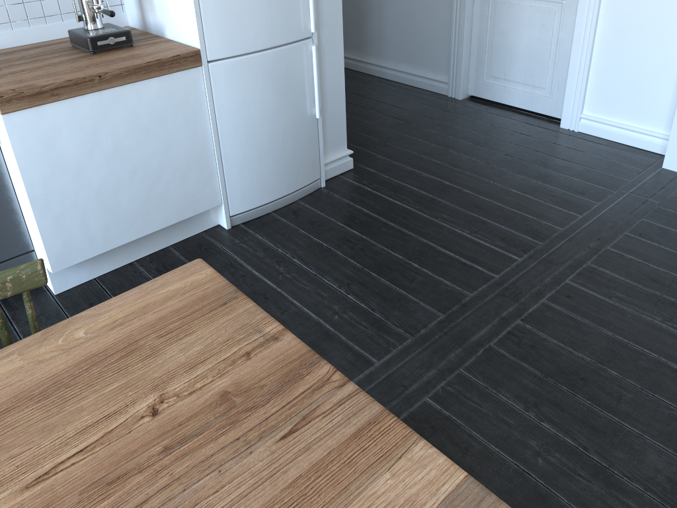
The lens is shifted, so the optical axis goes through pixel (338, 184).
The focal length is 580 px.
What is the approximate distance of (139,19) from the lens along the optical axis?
2.76 meters

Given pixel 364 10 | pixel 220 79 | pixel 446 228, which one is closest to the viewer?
pixel 220 79

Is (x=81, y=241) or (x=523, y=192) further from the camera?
(x=523, y=192)

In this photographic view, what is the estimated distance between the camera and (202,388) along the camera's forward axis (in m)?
0.99

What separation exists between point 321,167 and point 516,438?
1.74 m

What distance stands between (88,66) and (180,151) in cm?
50

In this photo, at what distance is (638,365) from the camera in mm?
1940

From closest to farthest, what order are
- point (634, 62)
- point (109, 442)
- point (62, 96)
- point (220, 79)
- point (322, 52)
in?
1. point (109, 442)
2. point (62, 96)
3. point (220, 79)
4. point (322, 52)
5. point (634, 62)

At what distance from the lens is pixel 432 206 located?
9.64ft

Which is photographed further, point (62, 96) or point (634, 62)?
point (634, 62)

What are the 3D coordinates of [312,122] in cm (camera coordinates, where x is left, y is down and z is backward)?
(13, -31, -295)

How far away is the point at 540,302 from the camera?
2.25 metres

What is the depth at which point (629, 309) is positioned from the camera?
2.19m

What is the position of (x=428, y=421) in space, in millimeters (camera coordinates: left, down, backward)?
(-275, 721, -1772)

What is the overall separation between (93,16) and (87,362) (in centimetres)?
184

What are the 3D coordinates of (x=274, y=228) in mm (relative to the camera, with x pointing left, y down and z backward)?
(307, 211, -2801)

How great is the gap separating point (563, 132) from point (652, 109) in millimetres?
529

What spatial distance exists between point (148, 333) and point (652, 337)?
69.6 inches

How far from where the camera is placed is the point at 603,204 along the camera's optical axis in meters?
2.88

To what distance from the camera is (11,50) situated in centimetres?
250

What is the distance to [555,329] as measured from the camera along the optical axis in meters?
2.11

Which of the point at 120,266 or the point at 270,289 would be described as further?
the point at 120,266

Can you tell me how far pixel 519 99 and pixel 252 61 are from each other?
2.19 meters
